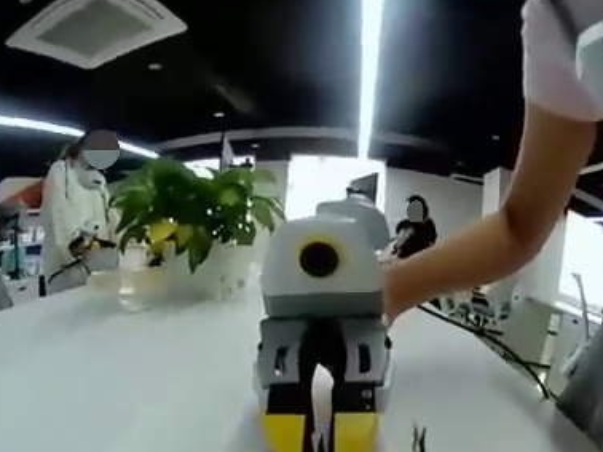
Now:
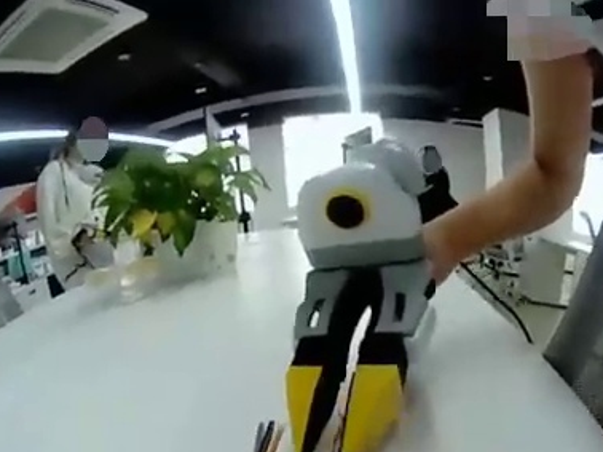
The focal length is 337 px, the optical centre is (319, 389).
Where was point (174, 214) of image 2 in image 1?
[193, 229]
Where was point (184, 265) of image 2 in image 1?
[193, 283]
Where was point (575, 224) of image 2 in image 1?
[562, 285]
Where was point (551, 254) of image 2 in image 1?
[536, 314]
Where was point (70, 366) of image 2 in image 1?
[71, 364]
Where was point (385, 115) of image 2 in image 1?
[390, 164]
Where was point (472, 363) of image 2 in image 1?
[494, 406]
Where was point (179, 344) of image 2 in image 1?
[195, 358]
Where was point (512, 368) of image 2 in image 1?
[529, 413]
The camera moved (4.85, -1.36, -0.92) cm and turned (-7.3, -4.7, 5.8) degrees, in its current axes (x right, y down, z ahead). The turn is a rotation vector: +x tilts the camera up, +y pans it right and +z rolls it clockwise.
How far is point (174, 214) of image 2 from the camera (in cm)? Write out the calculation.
Match in image 1: (193, 229)
Lens distortion: too large to triangulate
Depth by eye ≈ 51.6 cm
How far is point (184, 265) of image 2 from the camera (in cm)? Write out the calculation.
Match in image 1: (193, 283)
Lens distortion: too large to triangulate
Depth by eye ≈ 60.4 cm
